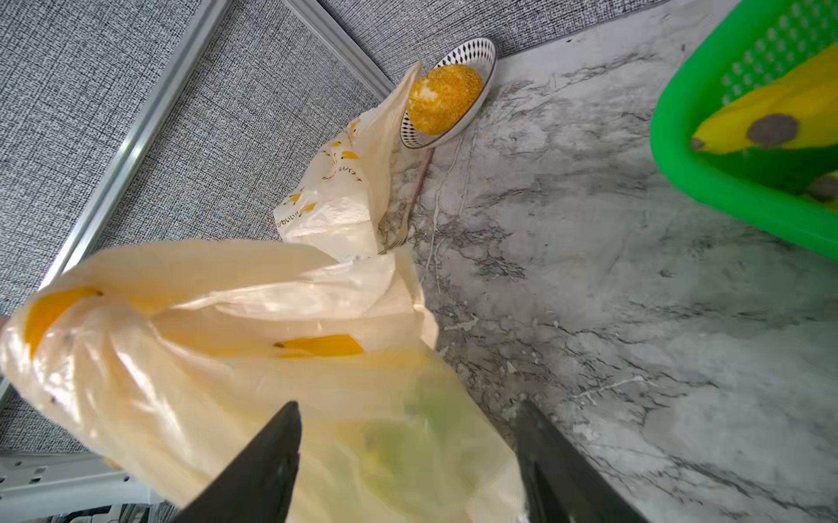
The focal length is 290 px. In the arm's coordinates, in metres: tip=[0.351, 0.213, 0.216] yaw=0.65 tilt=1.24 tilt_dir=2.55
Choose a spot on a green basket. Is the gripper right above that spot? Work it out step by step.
Green basket: pixel (734, 60)
Going straight down, the gripper lands at: (598, 461)
Gap right in the image ≈ 0.164 m
Gap up in the image ≈ 0.177 m
Image right, in the arm's axes = (cos(yaw), sin(yaw)) = (cos(0.65), sin(0.65)) = (0.796, 0.605)
Image up, in the arm's axes = (-sin(yaw), cos(yaw)) = (-0.605, 0.796)
Move = gap right × image right + gap up × image up = 0.164 × (0.796, 0.605) + 0.177 × (-0.605, 0.796) = (0.023, 0.240) m
Target = tip + move = (0.351, 0.213) + (0.023, 0.240) = (0.374, 0.453) m
Length of the move = √(0.023² + 0.240²) = 0.241 m
Lined up (within 0.02 m)? 0.241 ≥ 0.02, so no
